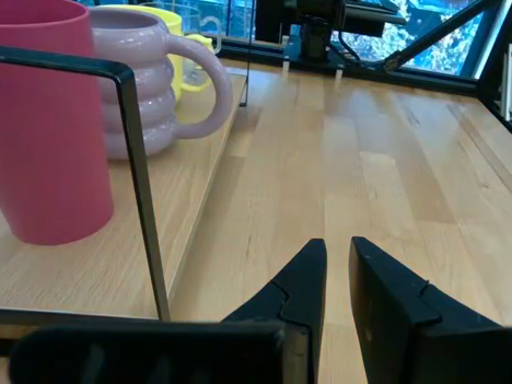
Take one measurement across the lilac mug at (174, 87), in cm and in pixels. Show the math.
Physical size ≈ 11.1 cm
Opposite edges: (135, 11), (199, 136)
Apparent size = √((199 - 135)² + (136 - 11)²) = 140 px
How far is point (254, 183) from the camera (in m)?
0.38
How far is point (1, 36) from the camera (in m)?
0.15
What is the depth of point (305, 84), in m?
0.66
